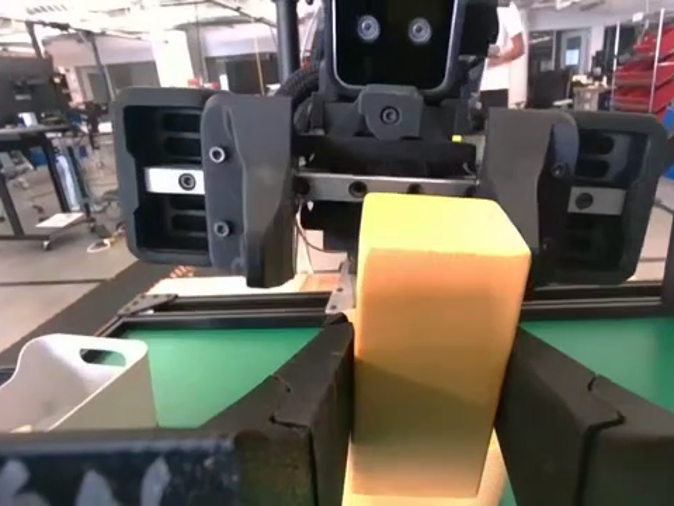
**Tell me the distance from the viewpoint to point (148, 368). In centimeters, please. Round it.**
Point (148, 368) sits about 42 cm away.

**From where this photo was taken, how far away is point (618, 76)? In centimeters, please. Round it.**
The depth is 431 cm.

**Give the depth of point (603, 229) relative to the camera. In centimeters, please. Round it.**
The depth is 16 cm.

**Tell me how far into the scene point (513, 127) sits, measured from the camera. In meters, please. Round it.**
Estimated at 0.13 m.

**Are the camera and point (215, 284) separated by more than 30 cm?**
yes

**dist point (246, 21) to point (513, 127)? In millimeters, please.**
Approximately 5379 mm.

